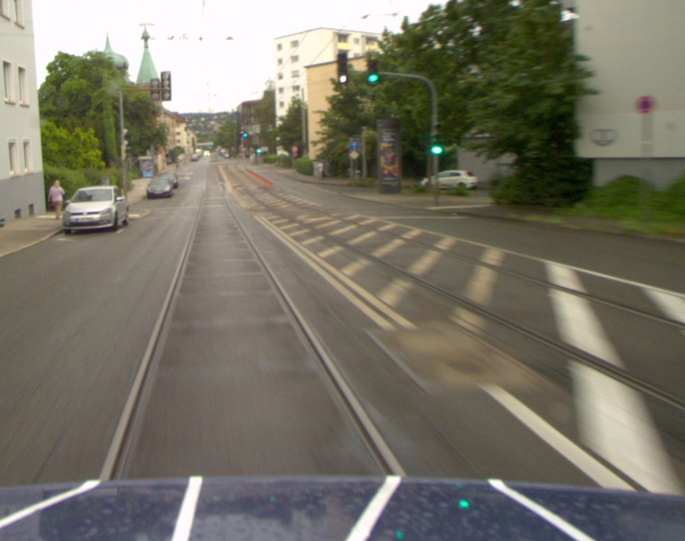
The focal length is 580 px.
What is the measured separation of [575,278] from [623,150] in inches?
482

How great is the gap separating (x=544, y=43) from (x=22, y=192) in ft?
64.1

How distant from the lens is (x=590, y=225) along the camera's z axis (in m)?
16.7

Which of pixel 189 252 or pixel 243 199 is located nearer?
pixel 189 252

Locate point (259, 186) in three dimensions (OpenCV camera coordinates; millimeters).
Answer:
(-7075, -6816, 47475)

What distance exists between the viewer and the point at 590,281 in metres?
9.34

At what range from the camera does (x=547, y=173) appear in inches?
848

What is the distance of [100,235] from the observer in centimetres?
1637

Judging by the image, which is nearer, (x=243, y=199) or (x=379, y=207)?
(x=379, y=207)

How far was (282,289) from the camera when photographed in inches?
331

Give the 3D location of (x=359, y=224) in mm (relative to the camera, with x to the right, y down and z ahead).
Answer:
(304, -1419, 18182)

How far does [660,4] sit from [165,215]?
60.3 feet

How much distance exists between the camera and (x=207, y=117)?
168ft

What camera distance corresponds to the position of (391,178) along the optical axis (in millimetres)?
39003

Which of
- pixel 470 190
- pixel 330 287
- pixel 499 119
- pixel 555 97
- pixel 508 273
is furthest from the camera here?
pixel 470 190

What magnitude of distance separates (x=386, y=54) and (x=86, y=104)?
155ft

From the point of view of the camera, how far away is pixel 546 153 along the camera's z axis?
21214mm

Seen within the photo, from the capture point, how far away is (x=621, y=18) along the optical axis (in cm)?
1923

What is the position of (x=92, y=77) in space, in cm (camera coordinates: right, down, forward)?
(-3305, -2519, 6980)

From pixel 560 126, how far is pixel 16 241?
63.0ft

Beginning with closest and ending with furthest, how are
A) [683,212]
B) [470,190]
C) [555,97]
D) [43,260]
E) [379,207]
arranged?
[43,260]
[683,212]
[555,97]
[379,207]
[470,190]

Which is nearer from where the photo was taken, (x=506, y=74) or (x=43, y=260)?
(x=43, y=260)

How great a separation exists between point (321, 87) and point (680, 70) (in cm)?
5162
